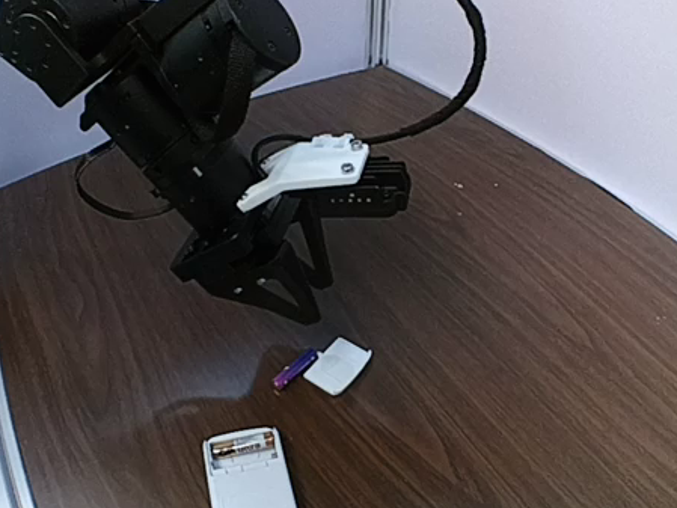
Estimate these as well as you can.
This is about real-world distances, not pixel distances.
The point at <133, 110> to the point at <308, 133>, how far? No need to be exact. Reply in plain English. About 17 inches, straight-line.
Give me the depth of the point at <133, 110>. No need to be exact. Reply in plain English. Maybe 10 inches.
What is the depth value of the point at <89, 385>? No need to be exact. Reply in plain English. Somewhere near 15 inches.
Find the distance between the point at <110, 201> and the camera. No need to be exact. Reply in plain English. I'd estimate 22 inches.
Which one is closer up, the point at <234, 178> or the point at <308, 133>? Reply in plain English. The point at <234, 178> is closest.
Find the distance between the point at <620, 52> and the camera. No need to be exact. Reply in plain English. It's roughly 21 inches from the lens.
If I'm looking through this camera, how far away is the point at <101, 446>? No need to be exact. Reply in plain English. The point at <101, 446> sits about 13 inches away.
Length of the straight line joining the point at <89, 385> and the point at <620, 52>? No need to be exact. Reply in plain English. About 27 inches, straight-line.
